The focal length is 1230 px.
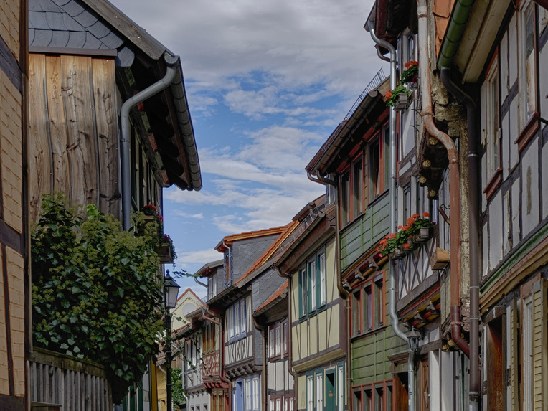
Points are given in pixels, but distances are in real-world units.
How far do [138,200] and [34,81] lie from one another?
3.79m

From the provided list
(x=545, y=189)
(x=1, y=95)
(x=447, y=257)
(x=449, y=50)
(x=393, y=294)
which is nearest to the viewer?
(x=1, y=95)

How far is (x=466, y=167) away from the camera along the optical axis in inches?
641

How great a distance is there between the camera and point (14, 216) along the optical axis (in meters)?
8.64

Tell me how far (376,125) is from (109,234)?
14734 mm

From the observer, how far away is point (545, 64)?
10897 millimetres

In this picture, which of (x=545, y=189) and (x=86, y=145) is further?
(x=86, y=145)

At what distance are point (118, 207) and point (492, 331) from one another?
5358mm

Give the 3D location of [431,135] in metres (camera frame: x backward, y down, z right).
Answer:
(-16.58, -0.94, 2.12)

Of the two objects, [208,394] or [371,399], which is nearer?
[371,399]

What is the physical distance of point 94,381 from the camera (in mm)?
11069

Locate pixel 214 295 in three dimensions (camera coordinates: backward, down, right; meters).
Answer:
(-50.79, 3.72, -2.46)

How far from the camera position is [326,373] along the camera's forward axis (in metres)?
31.4

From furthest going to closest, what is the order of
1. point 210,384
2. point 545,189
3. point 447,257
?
point 210,384, point 447,257, point 545,189

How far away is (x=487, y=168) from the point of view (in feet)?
49.4

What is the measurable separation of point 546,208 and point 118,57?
27.0ft

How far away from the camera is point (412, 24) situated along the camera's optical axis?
70.3ft

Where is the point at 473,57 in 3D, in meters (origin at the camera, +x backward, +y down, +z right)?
(-15.17, -1.82, 2.46)

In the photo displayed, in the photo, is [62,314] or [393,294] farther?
[393,294]

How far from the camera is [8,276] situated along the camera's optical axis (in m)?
8.32

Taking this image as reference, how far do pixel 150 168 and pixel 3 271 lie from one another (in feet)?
49.0

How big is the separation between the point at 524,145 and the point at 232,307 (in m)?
36.7

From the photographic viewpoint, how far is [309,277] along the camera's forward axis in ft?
111
